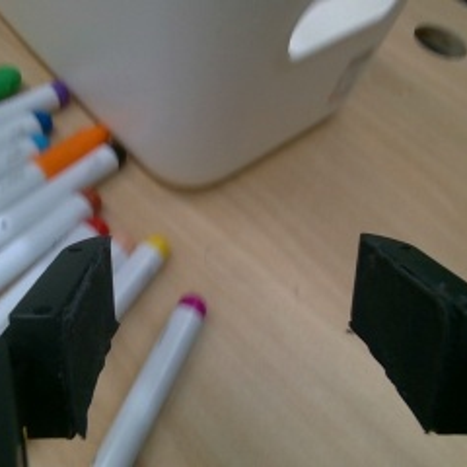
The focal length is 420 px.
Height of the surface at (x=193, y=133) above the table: 5 cm
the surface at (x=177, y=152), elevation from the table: 4 cm
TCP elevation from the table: 10 cm
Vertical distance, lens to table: 20 cm
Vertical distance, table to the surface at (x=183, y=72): 9 cm
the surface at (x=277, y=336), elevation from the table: 0 cm
